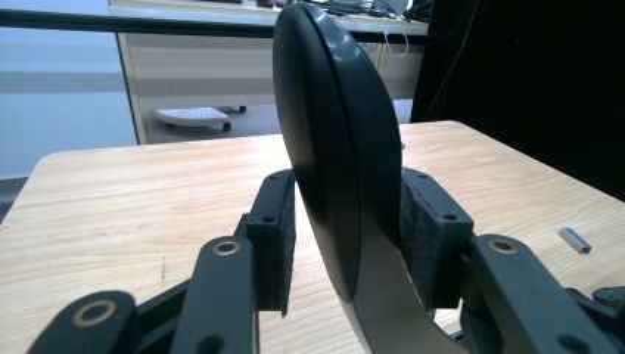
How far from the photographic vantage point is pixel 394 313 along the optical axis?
94 mm

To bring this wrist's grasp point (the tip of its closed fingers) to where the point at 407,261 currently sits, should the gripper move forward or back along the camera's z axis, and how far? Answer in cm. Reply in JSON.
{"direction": "back", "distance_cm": 2.4}

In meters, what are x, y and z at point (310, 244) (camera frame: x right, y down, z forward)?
(-0.003, 0.073, 0.349)

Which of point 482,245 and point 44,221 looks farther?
point 44,221

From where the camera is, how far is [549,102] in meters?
1.248

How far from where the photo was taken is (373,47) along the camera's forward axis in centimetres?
158.5

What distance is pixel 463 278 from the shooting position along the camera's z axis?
0.072m

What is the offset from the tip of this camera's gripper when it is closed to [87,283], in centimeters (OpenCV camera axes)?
(-20.7, 8.6, 16.4)

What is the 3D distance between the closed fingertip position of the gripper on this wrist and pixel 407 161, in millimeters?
461

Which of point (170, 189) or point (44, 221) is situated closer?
point (44, 221)

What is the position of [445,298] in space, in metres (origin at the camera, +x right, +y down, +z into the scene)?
(0.032, 0.030, 0.077)

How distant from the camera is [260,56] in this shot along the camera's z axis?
146.6 cm

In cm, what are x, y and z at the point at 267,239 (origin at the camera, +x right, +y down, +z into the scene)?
(-1.1, 1.5, 7.5)

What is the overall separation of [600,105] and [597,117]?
1.60 inches

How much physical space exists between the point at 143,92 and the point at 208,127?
26.83 inches

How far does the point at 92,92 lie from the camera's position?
1.211 m

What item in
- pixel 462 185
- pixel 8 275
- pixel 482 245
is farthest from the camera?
pixel 462 185

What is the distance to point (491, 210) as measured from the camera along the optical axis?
0.442m

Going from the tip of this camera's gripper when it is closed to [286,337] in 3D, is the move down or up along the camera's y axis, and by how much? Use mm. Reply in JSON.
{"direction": "down", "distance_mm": 120}

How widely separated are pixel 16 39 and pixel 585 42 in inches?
75.86

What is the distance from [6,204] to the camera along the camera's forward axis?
124.4 cm

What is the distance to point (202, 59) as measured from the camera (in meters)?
1.368

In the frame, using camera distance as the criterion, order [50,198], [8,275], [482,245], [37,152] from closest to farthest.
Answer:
1. [482,245]
2. [8,275]
3. [50,198]
4. [37,152]

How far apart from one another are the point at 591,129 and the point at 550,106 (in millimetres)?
166

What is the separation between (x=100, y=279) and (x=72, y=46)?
120.0cm

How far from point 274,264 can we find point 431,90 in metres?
1.582

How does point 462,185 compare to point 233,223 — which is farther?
point 462,185
